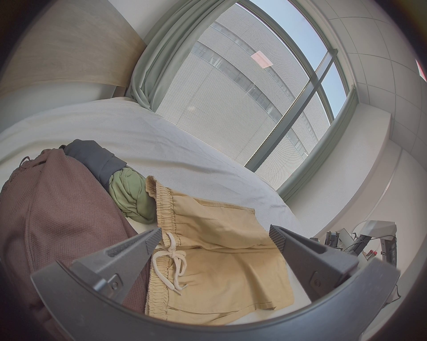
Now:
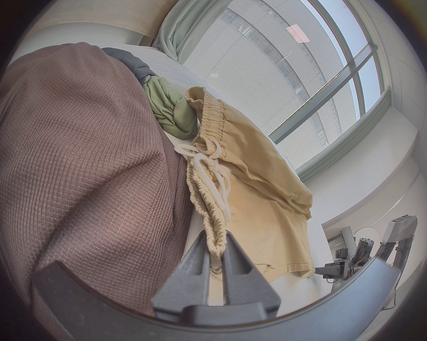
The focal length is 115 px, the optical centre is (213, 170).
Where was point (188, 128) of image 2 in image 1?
[151, 216]
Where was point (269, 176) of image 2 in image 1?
[222, 245]
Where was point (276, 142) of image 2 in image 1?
[257, 167]
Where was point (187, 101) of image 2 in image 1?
[147, 193]
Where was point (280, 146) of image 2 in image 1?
[262, 167]
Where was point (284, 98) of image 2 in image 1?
[257, 122]
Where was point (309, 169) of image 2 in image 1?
[295, 181]
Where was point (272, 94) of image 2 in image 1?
[244, 122]
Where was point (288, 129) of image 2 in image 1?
[266, 150]
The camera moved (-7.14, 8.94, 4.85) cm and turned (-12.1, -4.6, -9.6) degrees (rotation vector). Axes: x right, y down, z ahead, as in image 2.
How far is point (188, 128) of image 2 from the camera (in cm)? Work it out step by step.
In image 1: (151, 216)
Lens distortion: too large to triangulate
Depth by eye ≈ 17.6 cm
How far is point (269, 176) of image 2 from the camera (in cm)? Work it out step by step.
In image 1: (222, 245)
Lens distortion: too large to triangulate
Depth by eye ≈ 16.4 cm
